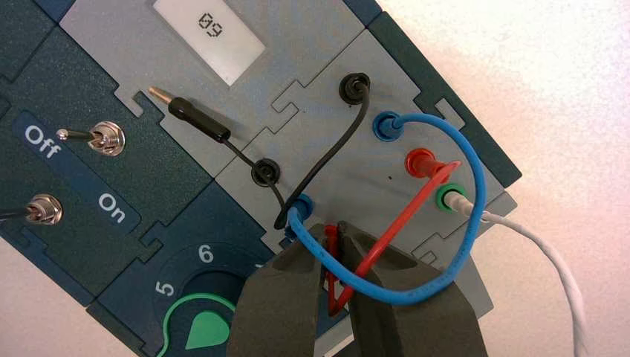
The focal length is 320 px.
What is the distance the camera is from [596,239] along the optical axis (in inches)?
9.51

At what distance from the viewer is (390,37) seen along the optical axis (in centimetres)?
13.9

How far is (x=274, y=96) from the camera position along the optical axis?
5.77 inches

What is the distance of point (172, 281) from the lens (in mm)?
168

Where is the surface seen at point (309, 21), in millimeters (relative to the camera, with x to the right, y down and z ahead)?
(-2, -69, 139)

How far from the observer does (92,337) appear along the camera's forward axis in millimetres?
284

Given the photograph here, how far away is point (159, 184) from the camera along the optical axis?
157 millimetres

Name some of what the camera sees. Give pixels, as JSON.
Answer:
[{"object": "red wire", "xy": [394, 223]}]

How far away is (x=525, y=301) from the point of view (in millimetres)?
256

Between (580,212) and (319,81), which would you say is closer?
(319,81)

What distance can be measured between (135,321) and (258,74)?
15.1cm

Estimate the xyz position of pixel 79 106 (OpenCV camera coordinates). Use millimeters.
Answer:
(-113, -34, 151)

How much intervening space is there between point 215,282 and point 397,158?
108 mm

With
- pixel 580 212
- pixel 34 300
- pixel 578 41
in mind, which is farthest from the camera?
pixel 34 300

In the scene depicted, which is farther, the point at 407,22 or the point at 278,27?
the point at 407,22

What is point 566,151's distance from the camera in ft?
0.754

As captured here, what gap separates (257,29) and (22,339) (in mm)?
354

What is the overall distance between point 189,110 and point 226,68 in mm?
26
